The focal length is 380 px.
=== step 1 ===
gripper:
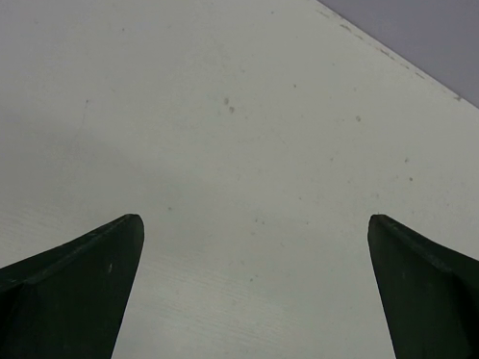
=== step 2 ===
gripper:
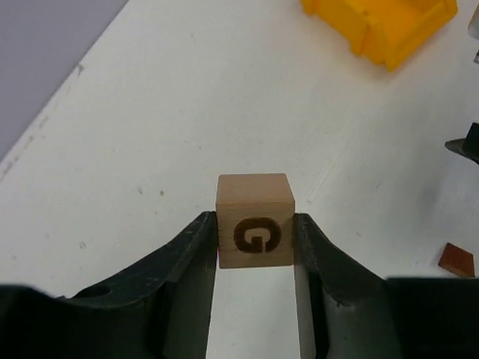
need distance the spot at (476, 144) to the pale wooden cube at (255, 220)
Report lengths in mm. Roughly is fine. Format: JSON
{"estimate_mm": 202}
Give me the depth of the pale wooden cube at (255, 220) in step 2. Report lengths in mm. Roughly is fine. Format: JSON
{"estimate_mm": 148}
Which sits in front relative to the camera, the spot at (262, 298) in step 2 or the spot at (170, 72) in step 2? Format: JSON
{"estimate": "spot at (262, 298) in step 2"}
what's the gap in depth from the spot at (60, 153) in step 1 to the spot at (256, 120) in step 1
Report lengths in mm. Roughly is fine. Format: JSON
{"estimate_mm": 91}
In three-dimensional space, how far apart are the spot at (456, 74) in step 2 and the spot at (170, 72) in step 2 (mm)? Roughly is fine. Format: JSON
{"estimate_mm": 371}
